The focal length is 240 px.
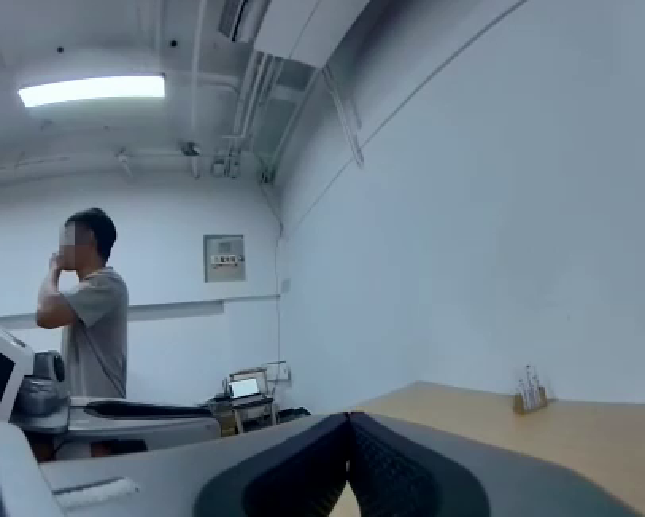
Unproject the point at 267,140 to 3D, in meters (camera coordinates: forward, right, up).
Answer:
(2.474, -0.585, 1.238)

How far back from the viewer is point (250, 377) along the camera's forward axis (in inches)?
81.79

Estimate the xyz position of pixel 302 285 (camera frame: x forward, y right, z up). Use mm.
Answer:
(2196, -184, -243)

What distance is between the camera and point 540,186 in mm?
541

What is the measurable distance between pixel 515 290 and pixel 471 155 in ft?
1.656

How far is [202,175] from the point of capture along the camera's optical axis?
8.641ft

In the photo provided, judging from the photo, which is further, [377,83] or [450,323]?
[377,83]

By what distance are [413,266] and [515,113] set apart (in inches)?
27.66

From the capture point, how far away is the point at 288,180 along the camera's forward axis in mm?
2557

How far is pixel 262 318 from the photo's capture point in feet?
8.361

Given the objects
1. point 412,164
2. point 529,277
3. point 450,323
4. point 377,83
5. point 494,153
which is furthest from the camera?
point 377,83

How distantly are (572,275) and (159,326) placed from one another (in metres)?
2.941

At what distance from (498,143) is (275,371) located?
2645 millimetres

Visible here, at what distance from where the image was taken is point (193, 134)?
6.858ft

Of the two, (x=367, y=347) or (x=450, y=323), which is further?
(x=367, y=347)

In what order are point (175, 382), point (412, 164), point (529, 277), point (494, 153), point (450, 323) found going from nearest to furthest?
point (529, 277), point (494, 153), point (450, 323), point (412, 164), point (175, 382)

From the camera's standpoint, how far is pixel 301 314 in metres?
2.235

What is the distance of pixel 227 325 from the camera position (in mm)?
2407

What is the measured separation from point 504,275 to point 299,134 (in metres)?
2.145

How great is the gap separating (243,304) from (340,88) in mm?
2159

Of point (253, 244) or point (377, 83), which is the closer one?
point (377, 83)

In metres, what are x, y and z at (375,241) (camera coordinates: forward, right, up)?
(1.260, 0.279, 0.097)

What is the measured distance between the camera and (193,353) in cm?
220.9
